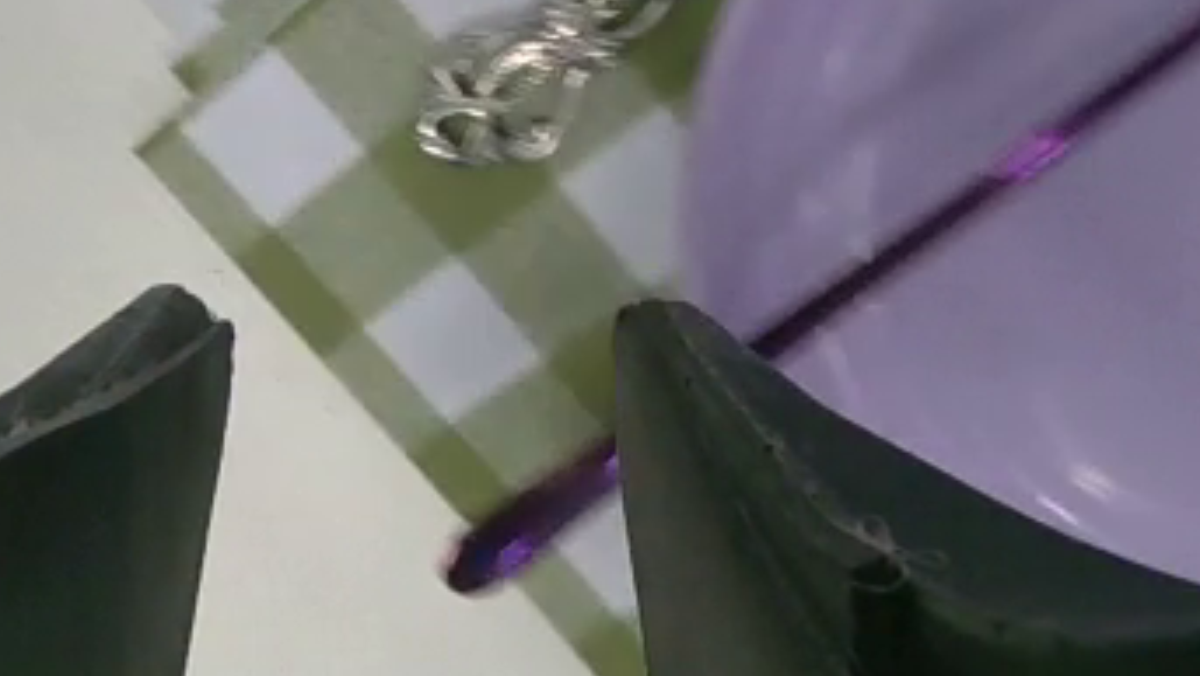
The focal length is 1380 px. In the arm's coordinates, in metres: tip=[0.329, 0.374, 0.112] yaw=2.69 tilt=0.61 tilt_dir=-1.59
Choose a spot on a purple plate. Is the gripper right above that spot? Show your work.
Purple plate: at (1149, 197)
Where the gripper would land: (579, 90)
Gap right in the picture ≈ 0.089 m
Gap up in the picture ≈ -0.008 m
Picture right, in the arm's axes = (cos(yaw), sin(yaw)) = (cos(2.69), sin(2.69)) = (-0.900, 0.436)
Picture up, in the arm's axes = (-sin(yaw), cos(yaw)) = (-0.436, -0.900)
Move = gap right * picture right + gap up * picture up = 0.089 * (-0.900, 0.436) + (-0.008) * (-0.436, -0.900) = (-0.077, 0.046) m
New position = tip + move = (0.329, 0.374) + (-0.077, 0.046) = (0.252, 0.420) m
Length of the move = sqrt((-0.077)^2 + 0.046^2) = 0.090 m
Lined up (within 0.02 m)? 0.090 >= 0.02, so no
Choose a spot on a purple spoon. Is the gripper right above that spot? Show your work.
Purple spoon: at (1009, 162)
Where the gripper would land: (579, 90)
Gap right in the picture ≈ 0.068 m
Gap up in the picture ≈ -0.004 m
Picture right, in the arm's axes = (cos(yaw), sin(yaw)) = (cos(2.69), sin(2.69)) = (-0.900, 0.436)
Picture up, in the arm's axes = (-sin(yaw), cos(yaw)) = (-0.436, -0.900)
Move = gap right * picture right + gap up * picture up = 0.068 * (-0.900, 0.436) + (-0.004) * (-0.436, -0.900) = (-0.059, 0.033) m
New position = tip + move = (0.329, 0.374) + (-0.059, 0.033) = (0.270, 0.407) m
Length of the move = sqrt((-0.059)^2 + 0.033^2) = 0.068 m
Lined up (within 0.02 m)? 0.068 >= 0.02, so no
